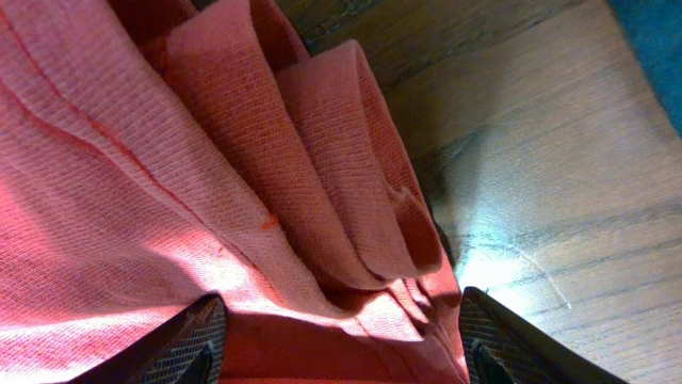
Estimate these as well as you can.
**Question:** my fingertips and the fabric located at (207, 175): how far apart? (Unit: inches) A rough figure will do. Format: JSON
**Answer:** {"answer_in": 2}

